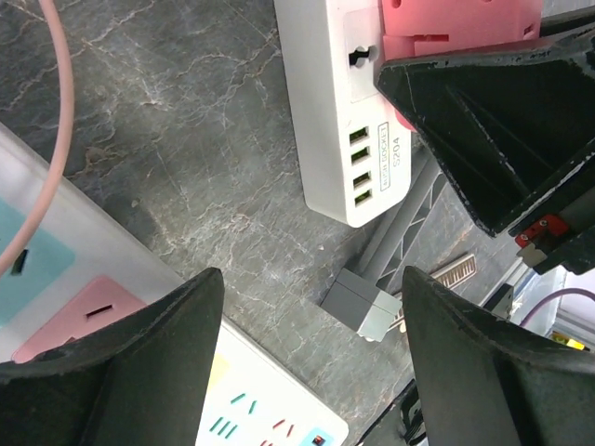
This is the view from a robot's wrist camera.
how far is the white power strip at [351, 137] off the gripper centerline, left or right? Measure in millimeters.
right: 18mm
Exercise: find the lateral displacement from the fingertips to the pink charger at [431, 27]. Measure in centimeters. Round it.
right: 4cm
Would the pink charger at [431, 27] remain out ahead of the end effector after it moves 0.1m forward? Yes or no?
no
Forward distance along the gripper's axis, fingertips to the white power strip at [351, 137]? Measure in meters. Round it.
0.06m
